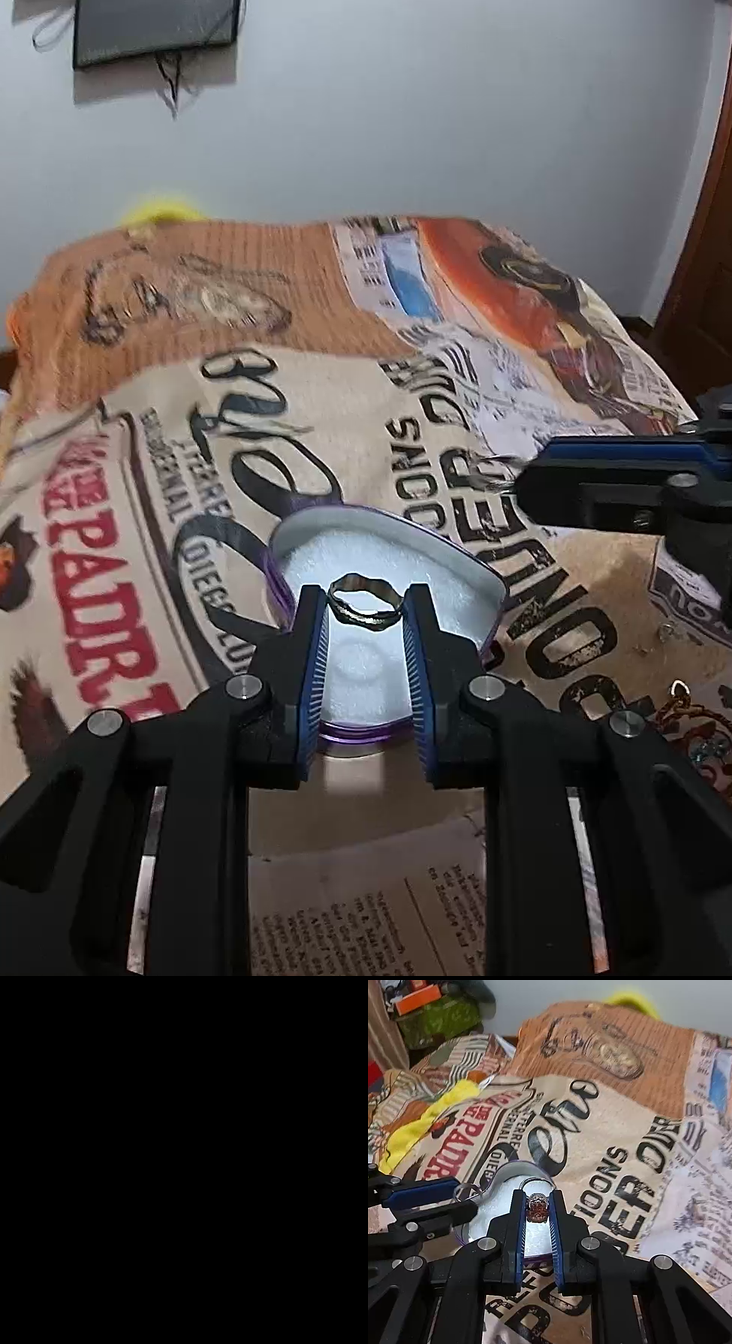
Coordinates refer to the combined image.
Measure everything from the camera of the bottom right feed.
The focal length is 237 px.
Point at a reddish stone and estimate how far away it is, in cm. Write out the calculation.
Pixel: (537, 1206)
Edge pixels: (536, 1223), (538, 1193)
Size in pixels = √((538 − 536)² + (1223 − 1193)²) = 30 px
Physical size ≈ 1.6 cm
Distance from the camera = focal length × physical size / size in pixels = 237 × 1.6 / 30 = 12.6 cm
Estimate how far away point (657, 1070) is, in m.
0.431
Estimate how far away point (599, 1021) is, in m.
0.502
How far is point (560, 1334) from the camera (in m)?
0.122
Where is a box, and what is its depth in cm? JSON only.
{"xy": [502, 1204], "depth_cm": 21.3}
